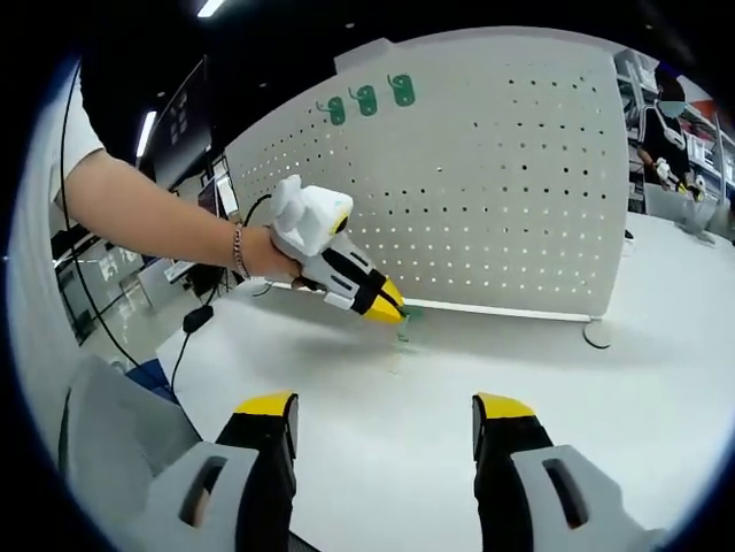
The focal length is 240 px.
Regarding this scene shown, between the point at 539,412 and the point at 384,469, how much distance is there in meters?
0.161

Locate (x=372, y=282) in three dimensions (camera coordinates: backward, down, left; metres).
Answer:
(-0.287, 0.000, 0.010)

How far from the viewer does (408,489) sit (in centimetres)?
15.0

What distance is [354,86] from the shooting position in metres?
0.247

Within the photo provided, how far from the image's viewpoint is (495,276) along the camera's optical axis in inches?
11.92

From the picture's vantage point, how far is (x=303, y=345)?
1.157 feet

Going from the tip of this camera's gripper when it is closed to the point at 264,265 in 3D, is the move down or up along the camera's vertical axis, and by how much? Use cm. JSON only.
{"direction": "up", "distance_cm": 7.5}

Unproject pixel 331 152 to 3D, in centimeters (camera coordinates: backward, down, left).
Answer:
(-32.0, -19.4, 7.4)

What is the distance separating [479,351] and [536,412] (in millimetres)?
111

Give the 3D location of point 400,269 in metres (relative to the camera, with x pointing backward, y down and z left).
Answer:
(-0.373, -0.020, -0.030)

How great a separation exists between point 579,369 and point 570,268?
0.419ft

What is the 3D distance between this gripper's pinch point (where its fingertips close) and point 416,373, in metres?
0.154

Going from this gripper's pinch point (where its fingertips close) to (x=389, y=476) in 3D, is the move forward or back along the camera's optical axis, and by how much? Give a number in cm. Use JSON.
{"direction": "forward", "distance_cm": 3.6}

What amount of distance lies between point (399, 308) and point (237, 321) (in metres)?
0.375

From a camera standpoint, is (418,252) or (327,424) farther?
(418,252)

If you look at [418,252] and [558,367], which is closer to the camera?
[558,367]

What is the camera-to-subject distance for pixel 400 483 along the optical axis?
156mm

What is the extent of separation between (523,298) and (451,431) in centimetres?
20.5

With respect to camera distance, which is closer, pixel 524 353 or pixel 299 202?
pixel 299 202

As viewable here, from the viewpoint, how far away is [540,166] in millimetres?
206

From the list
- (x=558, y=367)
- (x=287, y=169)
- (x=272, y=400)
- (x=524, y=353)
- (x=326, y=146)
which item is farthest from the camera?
(x=287, y=169)

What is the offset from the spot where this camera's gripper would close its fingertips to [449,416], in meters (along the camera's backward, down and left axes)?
(-0.081, 0.078, -0.057)

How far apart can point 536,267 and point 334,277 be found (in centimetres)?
25.2

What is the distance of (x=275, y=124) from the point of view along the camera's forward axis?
0.332 m

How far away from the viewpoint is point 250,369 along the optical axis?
31.8 centimetres

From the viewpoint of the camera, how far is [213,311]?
0.505 meters

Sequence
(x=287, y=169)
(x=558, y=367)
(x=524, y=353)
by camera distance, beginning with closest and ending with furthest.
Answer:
(x=558, y=367) → (x=524, y=353) → (x=287, y=169)
